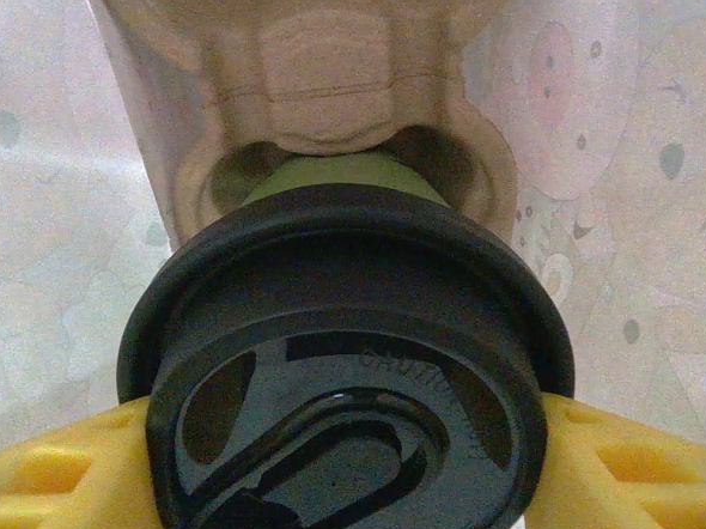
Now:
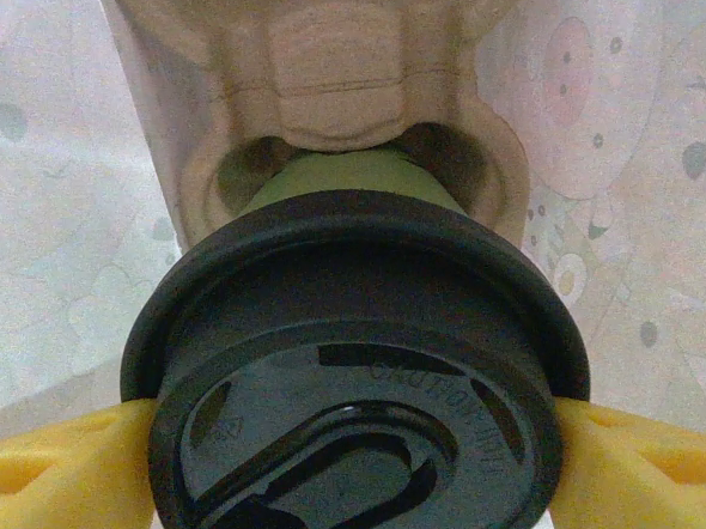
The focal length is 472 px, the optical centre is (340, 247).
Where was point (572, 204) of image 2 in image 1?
[558, 205]
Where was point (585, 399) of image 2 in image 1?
[570, 395]
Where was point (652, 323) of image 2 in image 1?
[634, 321]
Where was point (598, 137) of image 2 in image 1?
[581, 138]
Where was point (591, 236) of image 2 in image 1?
[576, 236]
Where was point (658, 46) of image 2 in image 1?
[635, 50]
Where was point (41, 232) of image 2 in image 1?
[35, 238]
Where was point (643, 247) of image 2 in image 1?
[625, 246]
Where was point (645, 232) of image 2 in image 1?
[627, 232]
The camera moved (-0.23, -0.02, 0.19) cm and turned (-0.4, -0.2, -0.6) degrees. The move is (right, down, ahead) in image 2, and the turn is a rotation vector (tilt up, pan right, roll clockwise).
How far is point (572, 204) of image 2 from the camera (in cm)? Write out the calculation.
Same point in image 1: (558, 205)
Lens distortion: small
With the camera's turn undone = (558, 205) rotated by (0.4, 0.2, 0.6) degrees = (561, 204)
Disparity in x = 561 − 572 = -11 px
Pixels from centre = 561 − 340 = 221 px
Depth = (focal length × move right − pixels from centre × move ahead) / disparity = (472 × (-0.23) − 221 × 0.19) / (-11) = (-108.56 − 41.99) / (-11) = -150.55 / (-11) = 13.7 cm
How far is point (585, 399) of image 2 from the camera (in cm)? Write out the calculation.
Same point in image 1: (570, 395)
Lens distortion: small
With the camera's turn undone = (570, 395) rotated by (0.4, 0.2, 0.6) degrees = (570, 394)
Disparity in x = 570 − 585 = -15 px
Pixels from centre = 570 − 340 = 230 px
Depth = (focal length × move right − pixels from centre × move ahead) / disparity = (472 × (-0.23) − 230 × 0.19) / (-15) = (-108.56 − 43.7) / (-15) = -152.26 / (-15) = 10.2 cm
